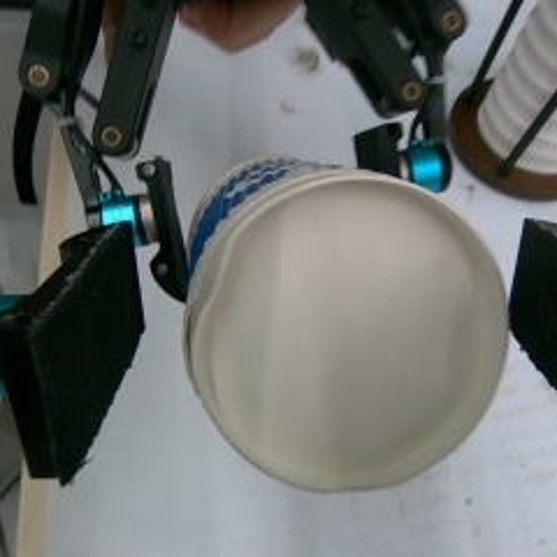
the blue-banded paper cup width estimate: 0.063 m
